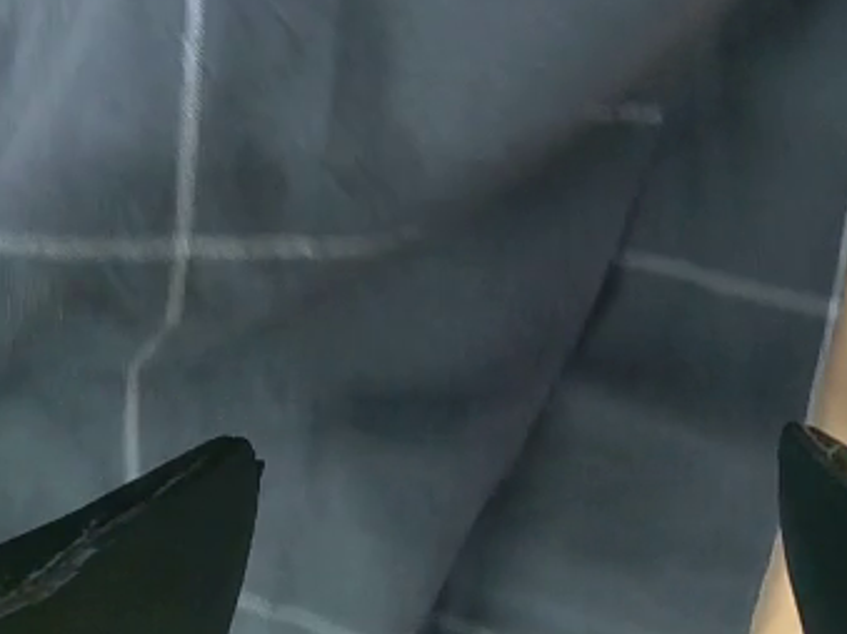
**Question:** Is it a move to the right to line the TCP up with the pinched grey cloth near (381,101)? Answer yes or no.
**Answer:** No.

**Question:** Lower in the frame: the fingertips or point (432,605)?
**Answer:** Point (432,605).

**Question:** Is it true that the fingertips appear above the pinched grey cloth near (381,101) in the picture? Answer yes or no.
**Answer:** No.

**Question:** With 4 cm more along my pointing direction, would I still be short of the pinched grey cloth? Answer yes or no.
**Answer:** No.

